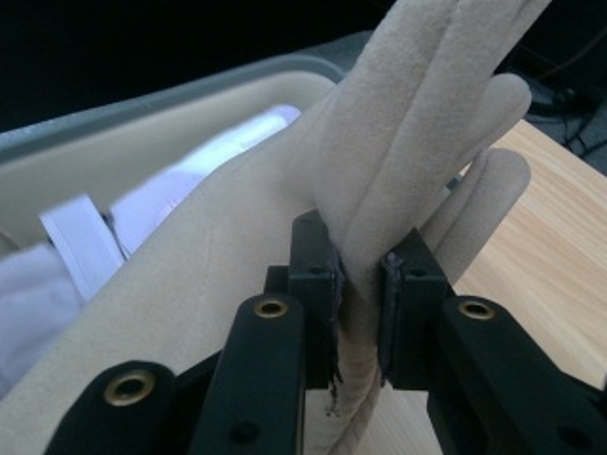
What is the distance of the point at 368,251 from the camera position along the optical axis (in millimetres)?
91

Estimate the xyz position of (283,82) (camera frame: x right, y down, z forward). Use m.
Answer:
(-0.015, -0.110, 0.311)

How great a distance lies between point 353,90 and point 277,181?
0.130ft

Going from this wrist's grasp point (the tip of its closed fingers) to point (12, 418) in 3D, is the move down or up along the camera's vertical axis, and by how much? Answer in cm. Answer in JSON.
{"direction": "down", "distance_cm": 3.2}

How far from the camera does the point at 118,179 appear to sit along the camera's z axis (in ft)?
0.952

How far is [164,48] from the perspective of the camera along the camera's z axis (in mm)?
1056

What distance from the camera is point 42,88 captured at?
96.8cm

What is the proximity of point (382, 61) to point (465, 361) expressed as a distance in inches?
2.12

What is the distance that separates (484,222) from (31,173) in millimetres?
267

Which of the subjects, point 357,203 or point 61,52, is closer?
point 357,203

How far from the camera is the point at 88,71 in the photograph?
995 millimetres

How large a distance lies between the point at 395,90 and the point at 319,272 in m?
0.038

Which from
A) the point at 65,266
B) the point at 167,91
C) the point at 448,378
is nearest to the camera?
the point at 448,378

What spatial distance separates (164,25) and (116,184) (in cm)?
88.5

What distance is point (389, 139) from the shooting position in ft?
0.268

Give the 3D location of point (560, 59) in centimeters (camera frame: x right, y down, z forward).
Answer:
(80.4, -52.5, 126.9)

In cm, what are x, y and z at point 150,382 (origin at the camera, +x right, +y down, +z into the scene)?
(-2.2, 2.3, 6.0)

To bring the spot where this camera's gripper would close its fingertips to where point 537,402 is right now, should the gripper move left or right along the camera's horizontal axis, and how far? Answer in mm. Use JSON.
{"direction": "right", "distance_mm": 20}

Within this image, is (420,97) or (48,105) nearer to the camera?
(420,97)

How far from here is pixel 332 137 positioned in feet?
0.284

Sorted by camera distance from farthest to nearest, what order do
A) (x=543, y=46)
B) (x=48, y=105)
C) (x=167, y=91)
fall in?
(x=543, y=46)
(x=48, y=105)
(x=167, y=91)

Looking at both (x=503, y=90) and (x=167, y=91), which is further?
(x=167, y=91)

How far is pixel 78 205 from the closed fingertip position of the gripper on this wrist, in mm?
171

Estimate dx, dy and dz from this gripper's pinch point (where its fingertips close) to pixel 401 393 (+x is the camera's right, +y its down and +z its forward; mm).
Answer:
(48, 91, 132)

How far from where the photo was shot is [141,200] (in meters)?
0.235

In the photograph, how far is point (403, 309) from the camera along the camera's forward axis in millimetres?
79

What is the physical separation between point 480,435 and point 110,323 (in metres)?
0.079
